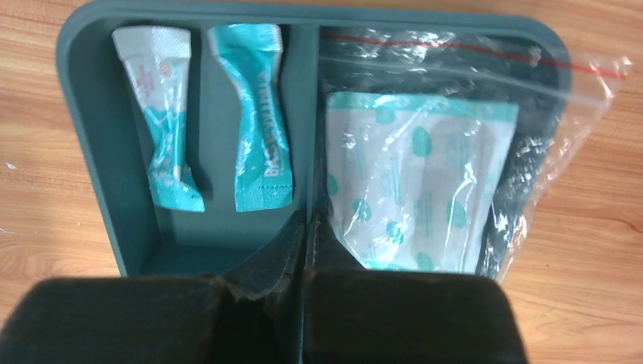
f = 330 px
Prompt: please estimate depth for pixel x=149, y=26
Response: ~10.8 centimetres

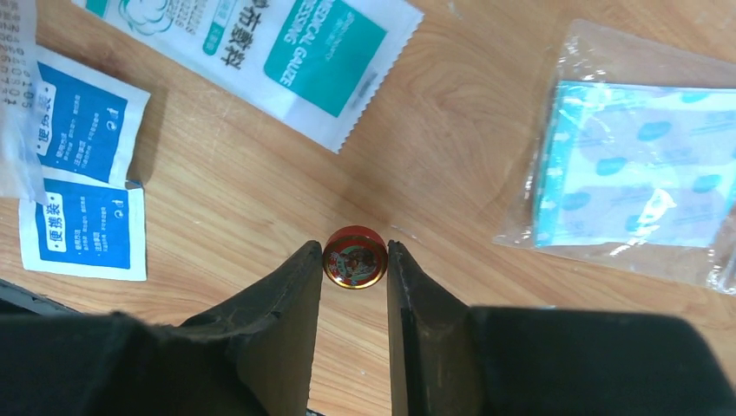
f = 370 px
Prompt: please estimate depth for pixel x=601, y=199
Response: ~15.3 centimetres

